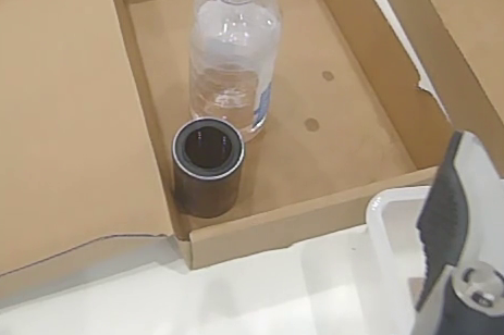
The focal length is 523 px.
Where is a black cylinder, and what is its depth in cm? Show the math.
Pixel: (208, 164)
Edge pixels: (174, 168), (243, 168)
Size in the image = 243 − 174 = 69 px
Actual size ≈ 4.7 cm
Distance = focal length × actual size ÷ size in the image = 523 × 4.7 ÷ 69 = 35.6 cm
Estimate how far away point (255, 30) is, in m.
0.337
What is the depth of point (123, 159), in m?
0.373
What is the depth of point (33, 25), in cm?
46.6
